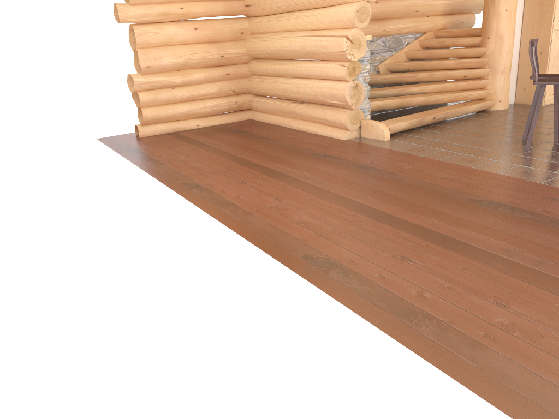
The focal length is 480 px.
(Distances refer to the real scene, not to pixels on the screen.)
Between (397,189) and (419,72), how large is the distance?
4.70 m

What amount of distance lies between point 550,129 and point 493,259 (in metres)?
4.74

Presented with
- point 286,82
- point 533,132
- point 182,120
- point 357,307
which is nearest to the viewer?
point 357,307

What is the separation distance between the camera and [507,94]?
8.92m

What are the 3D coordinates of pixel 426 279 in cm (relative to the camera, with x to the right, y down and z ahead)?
(101, 48, 334)

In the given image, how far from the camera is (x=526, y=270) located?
335 centimetres

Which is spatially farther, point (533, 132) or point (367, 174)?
point (533, 132)

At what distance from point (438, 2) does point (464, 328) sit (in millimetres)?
8314

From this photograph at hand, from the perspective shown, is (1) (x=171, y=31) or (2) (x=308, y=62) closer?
(2) (x=308, y=62)

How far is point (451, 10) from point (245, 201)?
23.0ft

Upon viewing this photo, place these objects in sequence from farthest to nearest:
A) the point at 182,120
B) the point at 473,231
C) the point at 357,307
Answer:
1. the point at 182,120
2. the point at 473,231
3. the point at 357,307

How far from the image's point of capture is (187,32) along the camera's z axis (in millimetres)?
8898

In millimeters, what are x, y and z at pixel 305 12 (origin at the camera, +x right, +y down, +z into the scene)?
(432, -3215, 7908)

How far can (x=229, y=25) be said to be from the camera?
9.29 meters

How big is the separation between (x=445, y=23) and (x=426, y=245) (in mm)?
7278

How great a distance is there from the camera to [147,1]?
27.6 ft

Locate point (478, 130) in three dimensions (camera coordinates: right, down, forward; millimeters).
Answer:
(3092, -1234, 7523)

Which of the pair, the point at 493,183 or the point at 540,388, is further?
the point at 493,183

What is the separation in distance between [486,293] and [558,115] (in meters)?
4.41

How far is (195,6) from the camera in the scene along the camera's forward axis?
29.1 feet

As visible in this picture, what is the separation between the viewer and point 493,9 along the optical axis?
8454 mm

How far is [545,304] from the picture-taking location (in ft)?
9.67

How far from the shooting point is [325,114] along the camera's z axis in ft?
25.9
